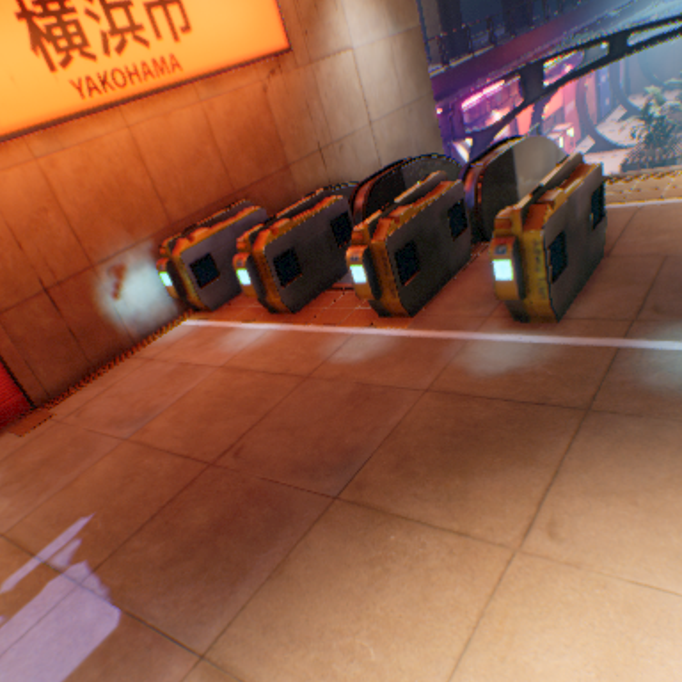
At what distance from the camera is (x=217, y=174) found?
10033 mm

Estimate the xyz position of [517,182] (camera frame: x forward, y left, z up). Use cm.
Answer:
(899, -273, 240)

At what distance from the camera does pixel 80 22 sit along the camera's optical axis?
7999 mm

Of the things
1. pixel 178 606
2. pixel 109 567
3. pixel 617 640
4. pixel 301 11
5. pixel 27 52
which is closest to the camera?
pixel 617 640

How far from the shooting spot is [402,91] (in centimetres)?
1421

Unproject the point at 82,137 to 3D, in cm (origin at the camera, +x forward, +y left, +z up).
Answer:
(823, 354, 275)

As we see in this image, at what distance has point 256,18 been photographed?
407 inches

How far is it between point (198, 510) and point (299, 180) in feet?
27.0

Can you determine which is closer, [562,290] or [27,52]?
[562,290]

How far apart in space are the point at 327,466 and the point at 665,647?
2.78 metres

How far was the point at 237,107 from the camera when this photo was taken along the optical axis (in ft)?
33.9

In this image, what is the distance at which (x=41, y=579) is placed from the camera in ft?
14.9

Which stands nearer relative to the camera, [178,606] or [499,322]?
[178,606]

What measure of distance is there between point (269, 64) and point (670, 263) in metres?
7.88

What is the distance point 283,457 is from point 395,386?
1.34 metres

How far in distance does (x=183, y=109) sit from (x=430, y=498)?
7861 mm

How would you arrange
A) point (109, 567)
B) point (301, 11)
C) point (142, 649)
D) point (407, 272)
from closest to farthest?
point (142, 649) < point (109, 567) < point (407, 272) < point (301, 11)

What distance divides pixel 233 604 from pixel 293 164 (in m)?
9.30

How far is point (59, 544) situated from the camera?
4.91 meters

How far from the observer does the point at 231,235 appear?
9.44 metres

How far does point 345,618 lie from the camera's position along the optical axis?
3.36 m

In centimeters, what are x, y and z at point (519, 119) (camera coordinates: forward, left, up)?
(2934, -892, 1081)

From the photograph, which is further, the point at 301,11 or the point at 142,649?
the point at 301,11
